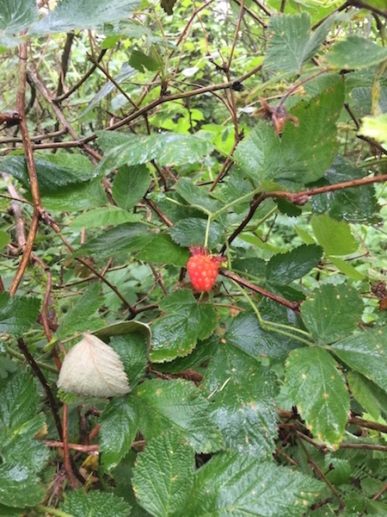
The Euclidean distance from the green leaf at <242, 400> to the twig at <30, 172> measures 18 cm.
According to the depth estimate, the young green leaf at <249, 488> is 27 cm from the camera.
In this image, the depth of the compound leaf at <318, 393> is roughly 30 cm.
